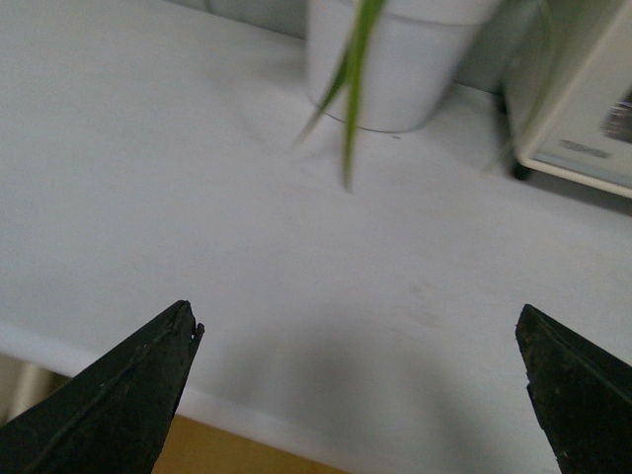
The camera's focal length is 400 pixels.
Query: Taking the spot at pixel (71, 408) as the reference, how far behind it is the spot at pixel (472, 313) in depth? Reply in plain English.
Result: 19.0 centimeters, approximately.
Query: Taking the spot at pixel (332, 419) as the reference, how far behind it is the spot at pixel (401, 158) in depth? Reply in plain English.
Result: 17.9 centimeters, approximately.
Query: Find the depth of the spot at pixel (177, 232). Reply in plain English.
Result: 25.7 centimeters.
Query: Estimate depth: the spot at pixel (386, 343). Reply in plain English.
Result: Its depth is about 22.6 centimeters.
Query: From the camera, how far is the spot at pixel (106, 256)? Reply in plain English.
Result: The camera is 23.4 centimeters from the spot at pixel (106, 256).
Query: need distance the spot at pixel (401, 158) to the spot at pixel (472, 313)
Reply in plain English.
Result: Best guess: 17.1 centimeters.
